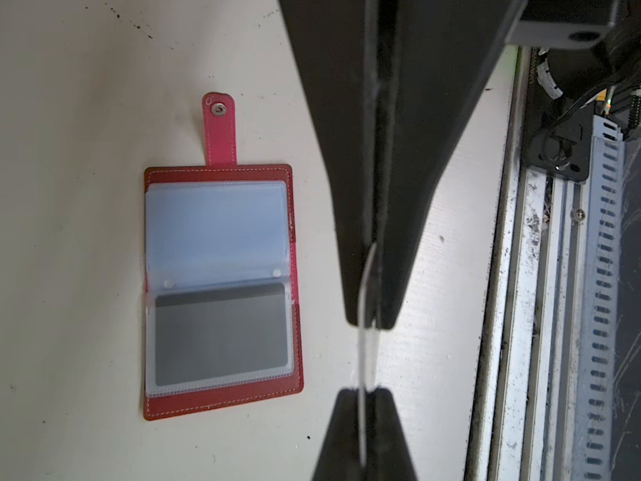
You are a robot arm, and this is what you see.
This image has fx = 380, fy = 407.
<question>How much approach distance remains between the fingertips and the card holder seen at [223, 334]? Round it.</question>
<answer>0.14 m</answer>
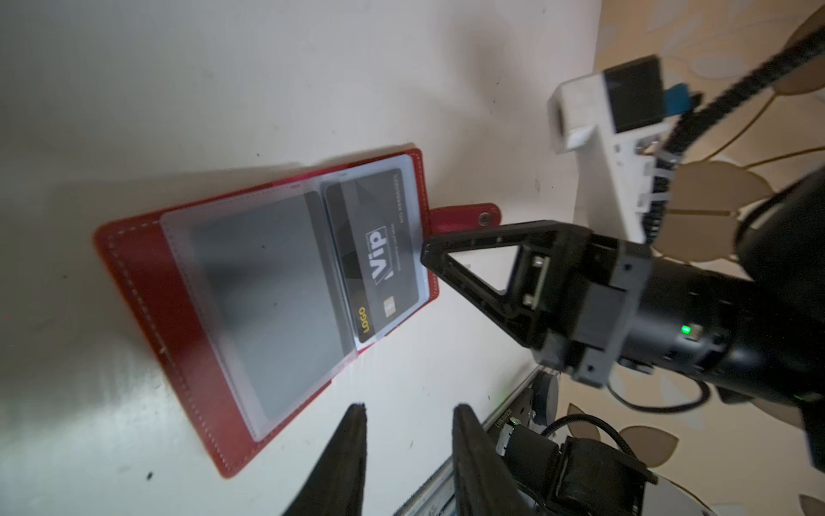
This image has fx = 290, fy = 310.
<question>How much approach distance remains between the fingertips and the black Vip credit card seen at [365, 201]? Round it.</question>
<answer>0.09 m</answer>
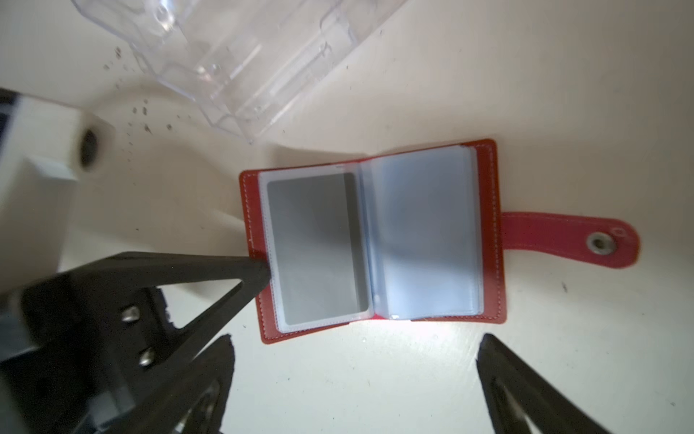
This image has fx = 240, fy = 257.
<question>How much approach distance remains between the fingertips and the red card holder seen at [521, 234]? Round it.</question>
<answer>0.06 m</answer>
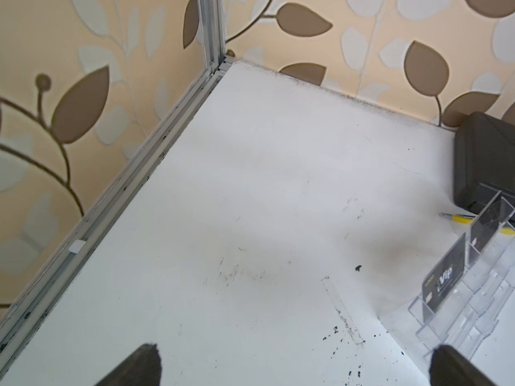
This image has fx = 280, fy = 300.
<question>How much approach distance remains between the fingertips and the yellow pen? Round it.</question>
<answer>0.33 m</answer>
